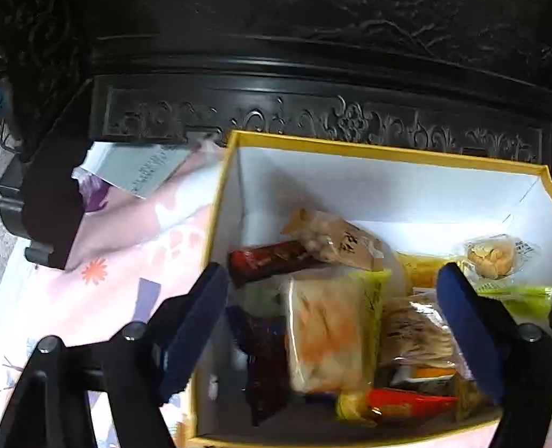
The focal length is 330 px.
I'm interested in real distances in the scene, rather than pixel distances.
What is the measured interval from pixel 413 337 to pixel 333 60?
274mm

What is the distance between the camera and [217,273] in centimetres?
11.4

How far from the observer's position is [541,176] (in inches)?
10.18

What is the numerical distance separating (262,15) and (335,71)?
0.10 m

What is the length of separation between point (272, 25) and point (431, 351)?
32.3 centimetres

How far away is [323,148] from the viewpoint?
0.872ft

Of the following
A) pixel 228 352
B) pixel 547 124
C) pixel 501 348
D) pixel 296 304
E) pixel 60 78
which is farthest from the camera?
pixel 547 124

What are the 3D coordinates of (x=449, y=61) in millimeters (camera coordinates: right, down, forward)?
(184, -174, 286)

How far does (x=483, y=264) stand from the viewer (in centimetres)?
29.7

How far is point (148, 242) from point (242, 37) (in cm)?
22.8

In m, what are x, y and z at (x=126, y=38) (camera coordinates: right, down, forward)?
(-0.172, -0.190, 0.288)

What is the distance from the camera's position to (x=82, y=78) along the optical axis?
30.1 cm

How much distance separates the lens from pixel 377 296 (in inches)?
9.77

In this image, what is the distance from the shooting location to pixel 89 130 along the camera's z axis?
13.18 inches

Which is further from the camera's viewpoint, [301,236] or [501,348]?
[301,236]

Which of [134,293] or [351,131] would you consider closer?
[134,293]

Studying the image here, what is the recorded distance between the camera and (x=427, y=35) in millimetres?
266

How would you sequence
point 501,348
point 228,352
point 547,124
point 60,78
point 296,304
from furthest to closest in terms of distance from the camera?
point 547,124, point 60,78, point 228,352, point 296,304, point 501,348

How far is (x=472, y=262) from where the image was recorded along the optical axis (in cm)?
30.8

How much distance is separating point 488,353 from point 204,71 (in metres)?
0.35

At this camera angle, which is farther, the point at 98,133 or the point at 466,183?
the point at 98,133

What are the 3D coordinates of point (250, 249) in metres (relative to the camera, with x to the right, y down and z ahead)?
(-0.022, 0.022, 0.286)

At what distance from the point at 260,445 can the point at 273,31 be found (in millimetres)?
331
